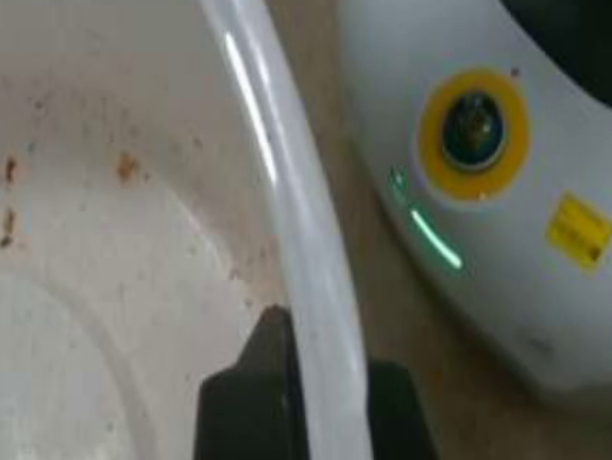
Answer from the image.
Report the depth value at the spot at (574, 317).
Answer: 0.54 meters.
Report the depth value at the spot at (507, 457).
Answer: 0.72 meters.
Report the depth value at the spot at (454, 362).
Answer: 0.76 meters.
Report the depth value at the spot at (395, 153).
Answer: 0.60 meters.
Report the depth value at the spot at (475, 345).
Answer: 0.75 meters.
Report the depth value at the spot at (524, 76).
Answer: 0.56 meters.
